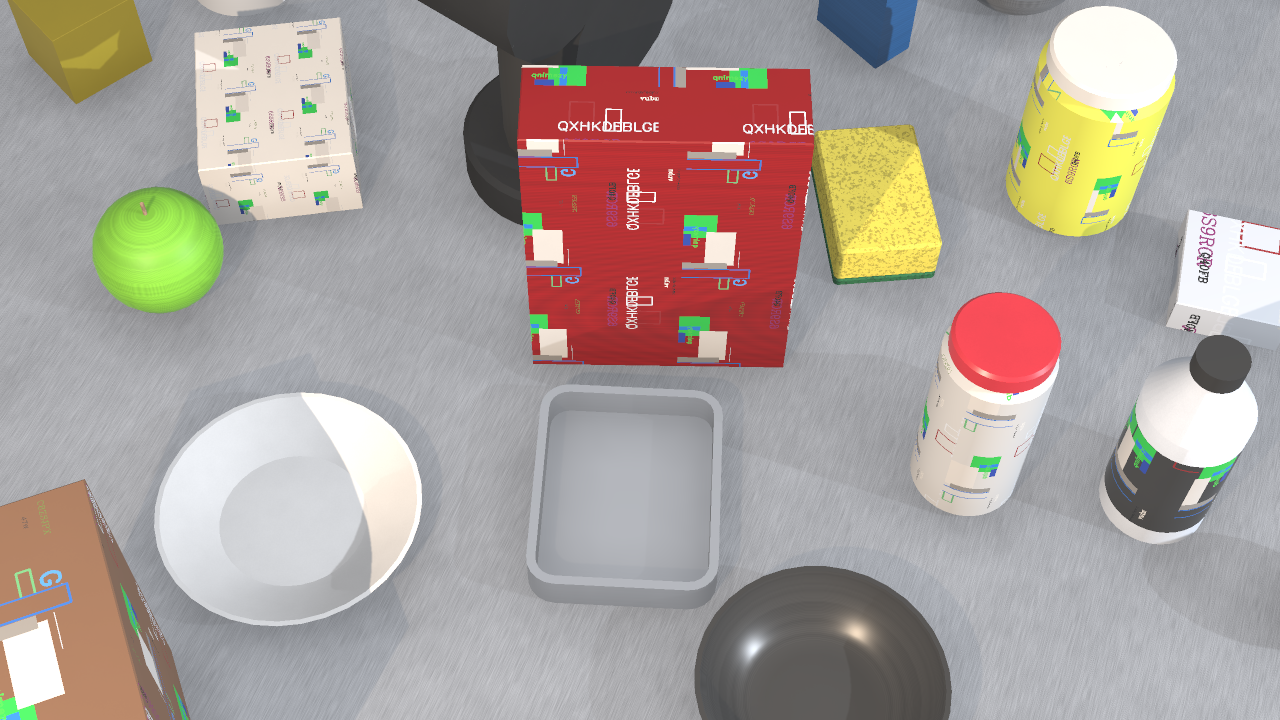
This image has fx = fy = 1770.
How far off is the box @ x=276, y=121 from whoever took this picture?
Along the camera's viewing axis, the box @ x=276, y=121 is 46.2 in out.
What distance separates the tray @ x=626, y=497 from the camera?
The range from the camera to the tray @ x=626, y=497 is 42.5 in.
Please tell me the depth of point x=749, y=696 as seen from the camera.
The range from the camera to point x=749, y=696 is 39.7 in.
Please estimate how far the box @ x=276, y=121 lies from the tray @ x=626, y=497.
Straight-line distance, the box @ x=276, y=121 to the tray @ x=626, y=497: 13.7 in.
